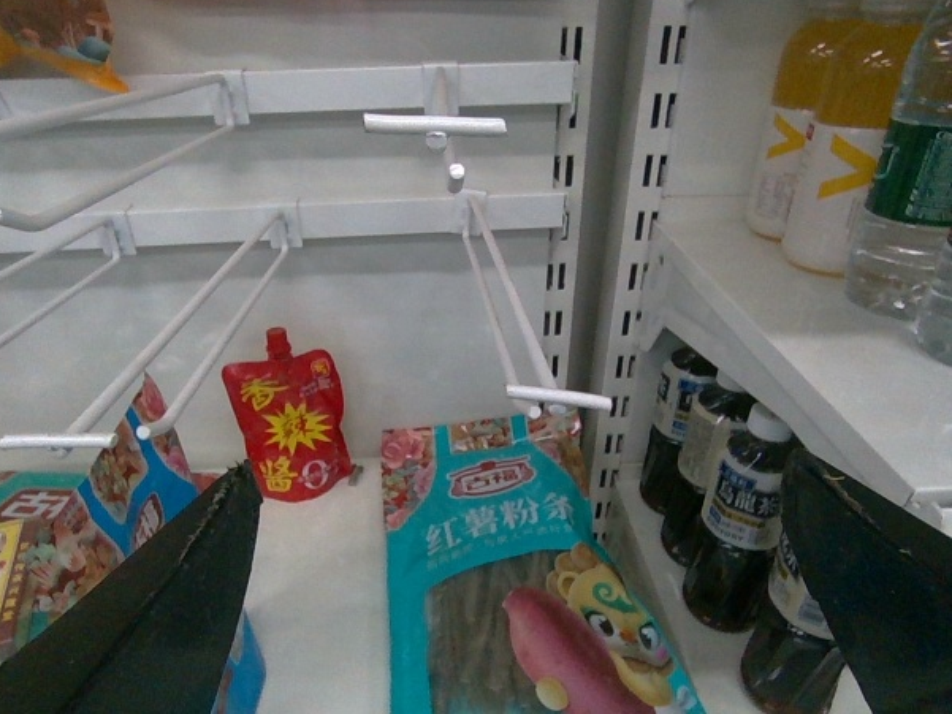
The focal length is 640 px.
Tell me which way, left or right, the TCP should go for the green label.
right
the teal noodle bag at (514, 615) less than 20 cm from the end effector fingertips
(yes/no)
no
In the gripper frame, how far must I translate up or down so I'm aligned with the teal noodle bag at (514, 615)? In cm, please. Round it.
down by 30 cm
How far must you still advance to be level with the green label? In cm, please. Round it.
roughly 27 cm
